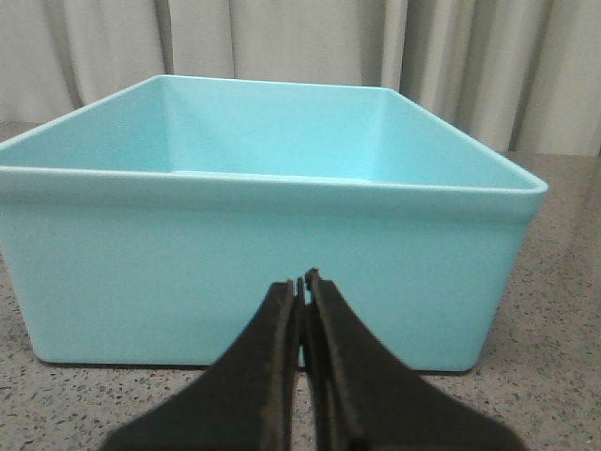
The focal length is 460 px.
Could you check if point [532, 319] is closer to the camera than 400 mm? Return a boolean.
true
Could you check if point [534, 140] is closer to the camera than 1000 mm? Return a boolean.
true
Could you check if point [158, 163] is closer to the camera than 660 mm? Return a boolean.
true
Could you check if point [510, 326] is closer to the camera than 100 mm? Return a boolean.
false
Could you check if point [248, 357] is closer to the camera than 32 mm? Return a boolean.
false
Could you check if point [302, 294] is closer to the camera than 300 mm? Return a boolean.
true
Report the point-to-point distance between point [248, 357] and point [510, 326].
240 mm
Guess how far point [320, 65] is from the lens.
642 mm
